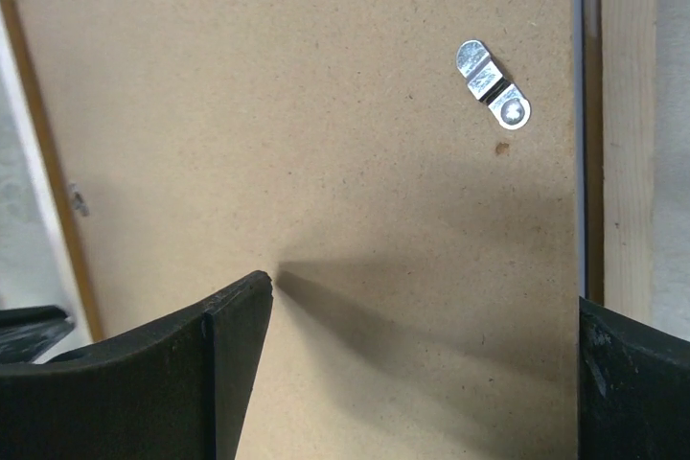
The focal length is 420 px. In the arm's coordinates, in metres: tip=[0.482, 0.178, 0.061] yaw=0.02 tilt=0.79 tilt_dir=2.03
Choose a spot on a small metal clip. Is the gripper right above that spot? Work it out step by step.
Small metal clip: at (495, 91)
Where the gripper would land: (393, 279)
Error right in the picture ≈ 0.039 m
Error up in the picture ≈ 0.059 m
Picture right, in the arm's axes = (cos(yaw), sin(yaw)) = (cos(0.02), sin(0.02)) = (1.000, 0.020)
Picture up, in the arm's axes = (-sin(yaw), cos(yaw)) = (-0.020, 1.000)
Move = error right * picture right + error up * picture up = 0.039 * (1.000, 0.020) + 0.059 * (-0.020, 1.000) = (0.038, 0.060) m
New position = tip + move = (0.482, 0.178) + (0.038, 0.060) = (0.520, 0.238) m
Length of the move = sqrt(0.038^2 + 0.060^2) = 0.071 m
Lined up (within 0.02 m)? 0.071 >= 0.02, so no
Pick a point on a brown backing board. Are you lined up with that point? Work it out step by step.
Brown backing board: at (284, 146)
Where the gripper would land: (393, 279)
Error right in the picture ≈ -0.035 m
Error up in the picture ≈ 0.048 m
Picture right, in the arm's axes = (cos(yaw), sin(yaw)) = (cos(0.02), sin(0.02)) = (1.000, 0.020)
Picture up, in the arm's axes = (-sin(yaw), cos(yaw)) = (-0.020, 1.000)
Move = error right * picture right + error up * picture up = -0.035 * (1.000, 0.020) + 0.048 * (-0.020, 1.000) = (-0.036, 0.047) m
New position = tip + move = (0.482, 0.178) + (-0.036, 0.047) = (0.446, 0.225) m
Length of the move = sqrt((-0.036)^2 + 0.047^2) = 0.059 m
Lined up (within 0.02 m)? 0.059 >= 0.02, so no
